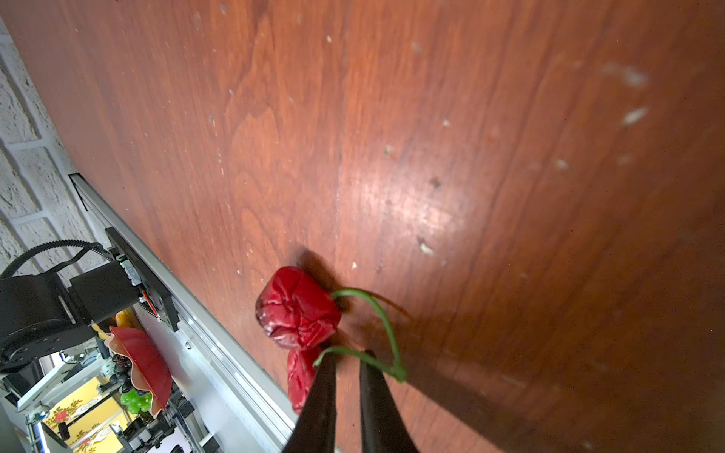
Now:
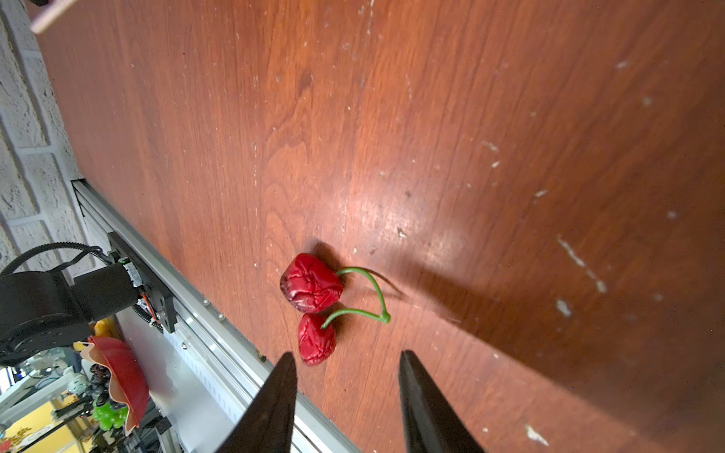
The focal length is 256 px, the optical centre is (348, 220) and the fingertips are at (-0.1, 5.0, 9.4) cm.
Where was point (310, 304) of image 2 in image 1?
[294, 341]
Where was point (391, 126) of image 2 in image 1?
[403, 61]
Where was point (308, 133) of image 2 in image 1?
[274, 92]
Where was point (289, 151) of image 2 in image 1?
[254, 123]
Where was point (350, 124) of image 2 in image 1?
[333, 67]
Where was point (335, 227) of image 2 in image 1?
[324, 232]
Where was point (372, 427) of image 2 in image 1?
out of view
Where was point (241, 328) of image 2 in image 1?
[236, 336]
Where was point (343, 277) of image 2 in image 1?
[340, 300]
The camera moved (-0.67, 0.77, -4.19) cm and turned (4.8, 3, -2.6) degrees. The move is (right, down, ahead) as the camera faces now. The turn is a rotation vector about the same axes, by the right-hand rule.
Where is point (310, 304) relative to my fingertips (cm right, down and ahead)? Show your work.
Same point in image 1: (294, 341)
Lens distortion: small
With the camera's turn undone = (294, 341) rotated by (-4.8, -3, 2.6) degrees = (271, 367)
Shift in y = 367 - 304 = 63 px
Pixels from centre = 367 - 220 = 147 px
Depth = (focal length * move down - pixels from centre * move ahead) / shift = (256 * 0.77 - 147 * (-4.19)) / 63 = (197.12 - (-615.93)) / 63 = 813.05 / 63 = 12.9 cm
Right of the camera ~ -1.9 cm
Down from the camera ~ 4.0 cm
Offset = (right, down, depth) - fingertips = (-1.9, 4.0, 12.9) - (-0.1, 5.0, 9.4) = (-1.8, -1.0, 3.5) cm
Would the fingertips close on that exact spot? no
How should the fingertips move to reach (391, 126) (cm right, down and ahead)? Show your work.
Same point in image 1: (403, 61)
Lens distortion: small
With the camera's turn undone = (403, 61) rotated by (-4.8, -3, 2.6) degrees = (393, 93)
Shift in y = 93 - 126 = -33 px
Pixels from centre = 93 - 220 = -127 px
Depth = (focal length * move down - pixels from centre * move ahead) / shift = (256 * 0.77 - (-127) * (-4.19)) / (-33) = (197.12 - 532.13) / (-33) = -335.01 / (-33) = 10.2 cm
Right of the camera ~ 1.7 cm
Down from the camera ~ -3.5 cm
Offset = (right, down, depth) - fingertips = (1.7, -3.5, 10.2) - (-0.1, 5.0, 9.4) = (1.8, -8.5, 0.8) cm
Would the fingertips close on that exact spot? no
